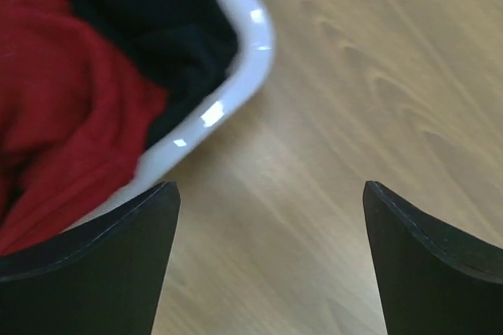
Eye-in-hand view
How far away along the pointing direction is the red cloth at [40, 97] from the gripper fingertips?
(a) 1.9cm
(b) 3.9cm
b
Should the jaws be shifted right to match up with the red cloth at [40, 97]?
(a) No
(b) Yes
a
